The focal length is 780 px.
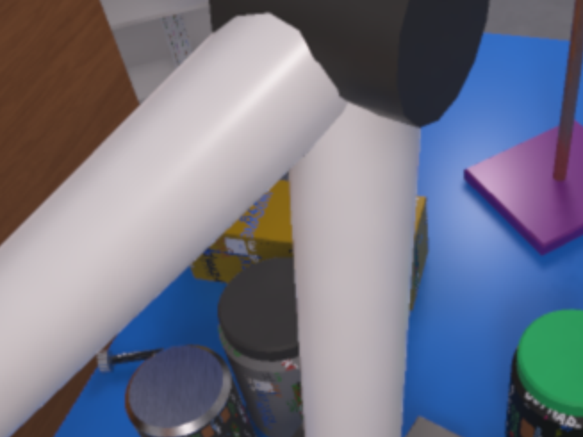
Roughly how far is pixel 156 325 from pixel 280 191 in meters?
0.156

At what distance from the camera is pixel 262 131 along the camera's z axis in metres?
0.230

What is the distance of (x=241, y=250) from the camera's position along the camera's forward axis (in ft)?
2.126

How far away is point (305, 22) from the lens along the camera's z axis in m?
0.220

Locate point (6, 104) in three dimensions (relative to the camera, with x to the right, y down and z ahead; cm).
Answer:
(-33.7, -13.4, 96.9)

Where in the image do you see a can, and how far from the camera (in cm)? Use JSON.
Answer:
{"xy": [197, 428], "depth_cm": 45.6}

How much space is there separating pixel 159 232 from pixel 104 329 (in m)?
0.040

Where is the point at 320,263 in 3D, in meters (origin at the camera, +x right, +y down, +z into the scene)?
(0.010, 0.016, 0.280)

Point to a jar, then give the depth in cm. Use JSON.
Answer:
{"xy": [569, 391], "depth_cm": 44.2}

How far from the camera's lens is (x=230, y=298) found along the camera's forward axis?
1.696 feet

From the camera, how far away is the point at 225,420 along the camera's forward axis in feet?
1.546

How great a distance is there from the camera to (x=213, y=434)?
46.7 centimetres

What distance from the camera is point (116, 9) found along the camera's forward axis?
6.976 ft

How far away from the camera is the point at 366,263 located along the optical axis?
274 millimetres

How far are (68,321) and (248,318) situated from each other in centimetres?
26.4
